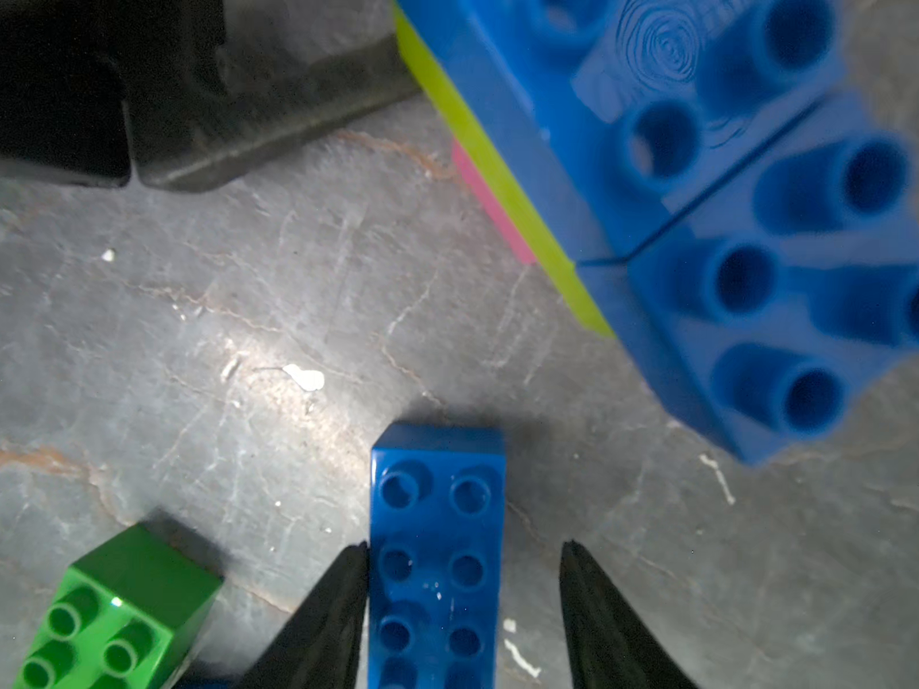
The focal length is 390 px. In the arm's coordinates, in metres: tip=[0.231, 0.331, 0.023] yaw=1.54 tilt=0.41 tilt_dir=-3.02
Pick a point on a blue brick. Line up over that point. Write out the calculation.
Blue brick: pixel (436, 495)
Going straight down, the gripper lands at: (468, 564)
Offset right in the picture ≈ -0.007 m
Offset up in the picture ≈ 0.020 m
Picture right, in the arm's axes = (cos(yaw), sin(yaw)) = (cos(1.54), sin(1.54)) = (0.031, 1.000)
Picture up, in the arm's axes = (-sin(yaw), cos(yaw)) = (-1.000, 0.031)
Move = offset right × picture right + offset up × picture up = -0.007 × (0.031, 1.000) + 0.020 × (-1.000, 0.031) = (-0.020, -0.006) m
Goal = tip + move = (0.231, 0.331) + (-0.020, -0.006) = (0.211, 0.325) m
Length of the move = √((-0.020)² + (-0.006)²) = 0.021 m
Lined up before moving (within 0.02 m)? 0.021 ≥ 0.02, so no
